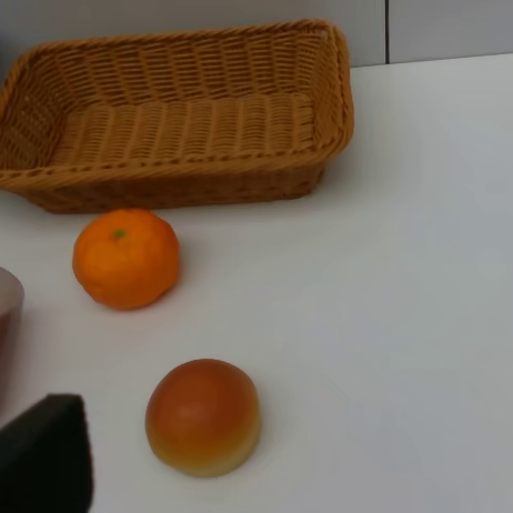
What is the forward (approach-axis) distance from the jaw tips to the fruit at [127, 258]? 0.304 meters along the approach axis.
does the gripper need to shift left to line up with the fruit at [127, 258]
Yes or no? Yes.
